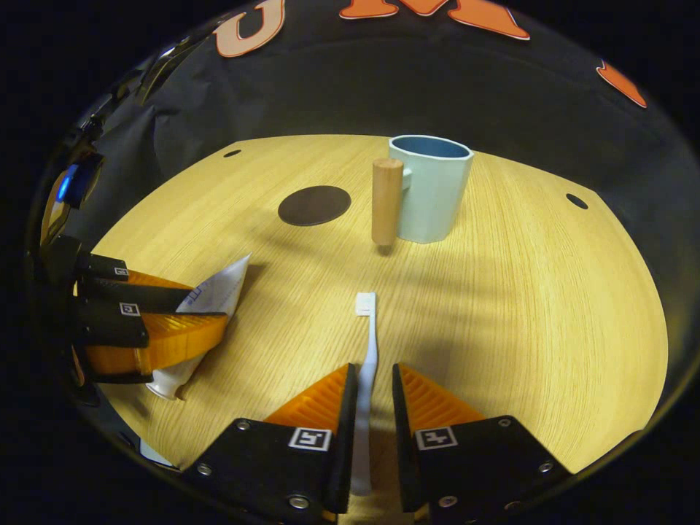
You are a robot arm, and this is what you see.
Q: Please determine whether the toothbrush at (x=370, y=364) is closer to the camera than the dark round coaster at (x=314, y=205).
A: Yes
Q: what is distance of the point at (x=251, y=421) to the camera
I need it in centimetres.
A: 6.7 centimetres
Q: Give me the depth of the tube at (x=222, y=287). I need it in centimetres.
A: 16.5 centimetres
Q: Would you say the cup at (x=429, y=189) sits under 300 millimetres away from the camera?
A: Yes
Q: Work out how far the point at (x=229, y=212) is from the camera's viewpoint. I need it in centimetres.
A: 30.0 centimetres
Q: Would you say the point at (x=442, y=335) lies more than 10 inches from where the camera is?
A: No
